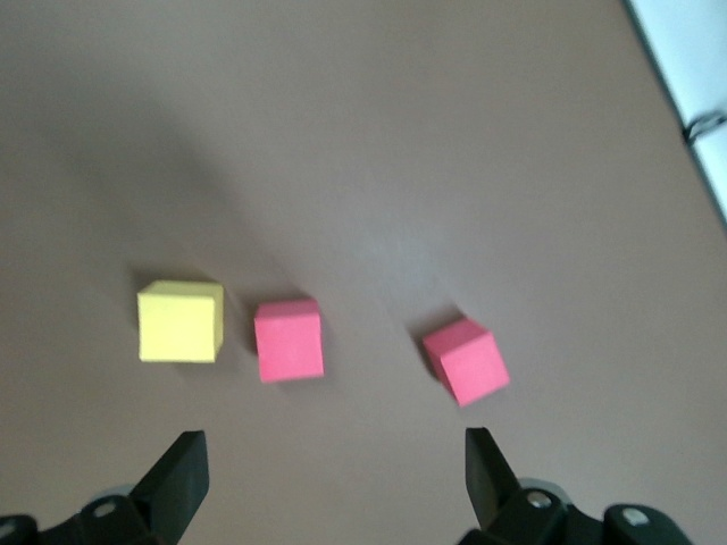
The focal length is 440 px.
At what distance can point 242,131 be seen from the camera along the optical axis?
42.0 centimetres

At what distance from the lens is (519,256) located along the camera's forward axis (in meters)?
0.491

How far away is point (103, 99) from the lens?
39.6 cm

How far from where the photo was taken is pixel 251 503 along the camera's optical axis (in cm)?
48.9

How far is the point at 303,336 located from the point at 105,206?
0.739 ft

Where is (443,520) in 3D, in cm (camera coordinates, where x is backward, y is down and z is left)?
(-53.4, 30.1, -9.5)

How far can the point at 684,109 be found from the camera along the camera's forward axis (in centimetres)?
48.7

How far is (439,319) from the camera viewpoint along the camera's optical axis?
48.9cm

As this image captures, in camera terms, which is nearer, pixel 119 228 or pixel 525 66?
pixel 119 228

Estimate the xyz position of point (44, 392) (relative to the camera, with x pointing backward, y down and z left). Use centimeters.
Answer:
(-43.2, 11.7, 31.9)

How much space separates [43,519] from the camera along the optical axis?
454 millimetres

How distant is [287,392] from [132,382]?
6.21 inches

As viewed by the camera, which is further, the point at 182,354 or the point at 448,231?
the point at 448,231

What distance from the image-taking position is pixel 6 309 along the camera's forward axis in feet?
1.356

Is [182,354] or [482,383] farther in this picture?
[482,383]

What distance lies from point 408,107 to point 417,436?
1.191 feet

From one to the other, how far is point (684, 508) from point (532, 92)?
1.923 feet
